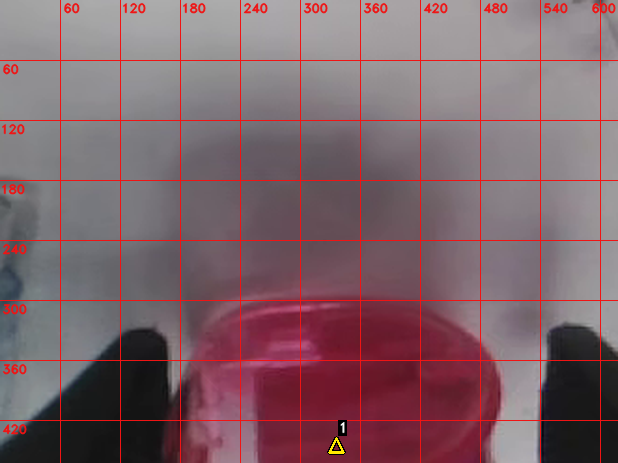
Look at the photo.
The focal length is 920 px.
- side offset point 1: Left by 0.3 centimeters
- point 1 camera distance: 9.9 centimeters
